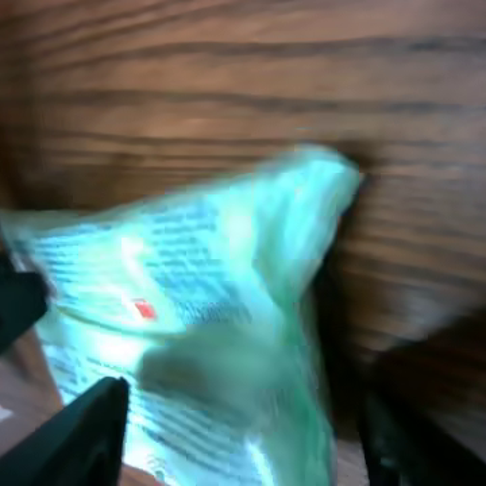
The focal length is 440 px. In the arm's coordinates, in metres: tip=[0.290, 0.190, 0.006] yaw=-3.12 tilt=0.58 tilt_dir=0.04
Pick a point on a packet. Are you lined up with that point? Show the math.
Packet: pixel (177, 270)
Going straight down, the gripper lands at: (257, 389)
Error right in the picture: about -0.024 m
Error up in the picture: about 0.023 m
Picture right, in the arm's axes = (cos(yaw), sin(yaw)) = (cos(-3.12), sin(-3.12)) = (-1.000, -0.022)
Picture up, in the arm's axes = (-sin(yaw), cos(yaw)) = (0.022, -1.000)
Move = error right * picture right + error up * picture up = -0.024 * (-1.000, -0.022) + 0.023 * (0.022, -1.000) = (0.025, -0.022) m
New position = tip + move = (0.290, 0.190) + (0.025, -0.022) = (0.315, 0.168) m
Length of the move = sqrt(0.025^2 + (-0.022)^2) = 0.033 m
Lined up (within 0.02 m)? 0.033 >= 0.02, so no
